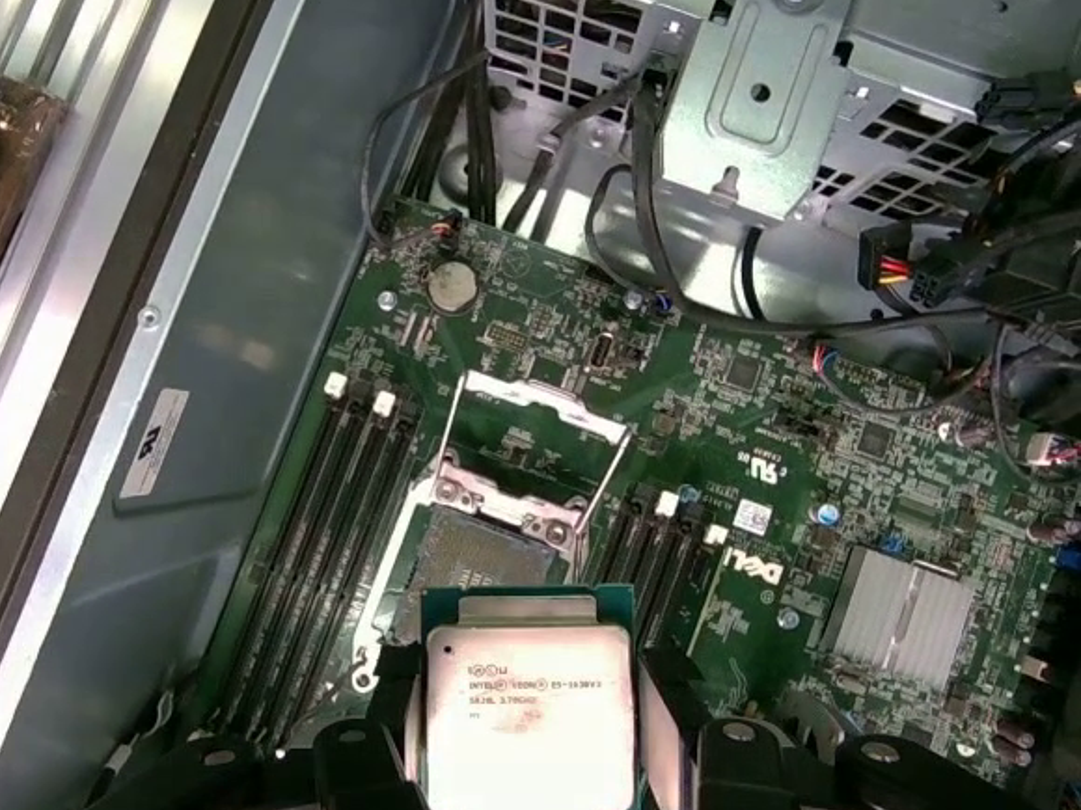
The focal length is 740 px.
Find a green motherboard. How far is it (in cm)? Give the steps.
Pixel: (748, 488)
Edges: (283, 457), (1017, 695)
Size in the image = √((1017 − 283)² + (695 − 457)²) = 772 px
Real size ≈ 30.5 cm
Depth = focal length × real size / size in the image = 740 × 30.5 / 772 = 29.2 cm
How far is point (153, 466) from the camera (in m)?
0.197
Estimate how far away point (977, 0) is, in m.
0.224
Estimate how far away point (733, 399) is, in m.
0.298
